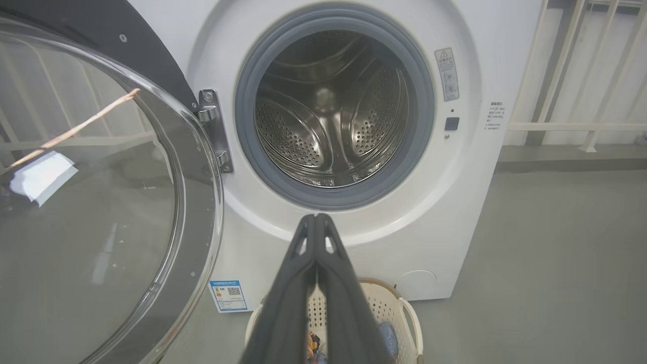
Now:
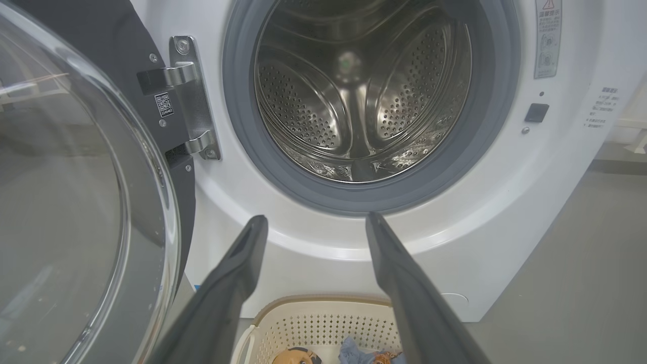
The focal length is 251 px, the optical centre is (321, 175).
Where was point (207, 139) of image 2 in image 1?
[224, 157]
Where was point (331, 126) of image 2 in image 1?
[315, 148]
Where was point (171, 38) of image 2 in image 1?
[200, 91]
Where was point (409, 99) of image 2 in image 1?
[376, 121]
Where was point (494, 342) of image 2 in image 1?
[465, 314]
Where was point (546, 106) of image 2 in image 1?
[457, 118]
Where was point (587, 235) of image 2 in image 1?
[544, 224]
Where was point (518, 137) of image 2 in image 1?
[443, 142]
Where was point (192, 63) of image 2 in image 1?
[214, 107]
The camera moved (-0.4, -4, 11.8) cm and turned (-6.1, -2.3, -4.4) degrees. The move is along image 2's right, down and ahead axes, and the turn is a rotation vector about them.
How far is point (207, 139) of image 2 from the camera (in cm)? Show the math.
Same point in image 1: (224, 157)
Lens distortion: small
Corrected for the turn = (224, 157) rotated by (6.1, 2.3, 4.4) degrees = (237, 123)
Parallax in x = 237 - 207 = 30 px
Pixels from centre = 237 - 321 = -84 px
Depth = (focal length * move right - pixels from centre * move ahead) / parallax = (251 * (-0.4) - (-84) * 11.8) / 30 = (-100.4 - (-991.2)) / 30 = 890.8 / 30 = 29.7 cm
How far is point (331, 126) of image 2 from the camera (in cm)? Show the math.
Same point in image 1: (315, 148)
Lens distortion: small
Corrected for the turn = (315, 148) rotated by (6.1, 2.3, 4.4) degrees = (328, 121)
Parallax in y = 121 - 126 = -5 px, too small to triangulate
Estimated depth ≈ 62.3 cm
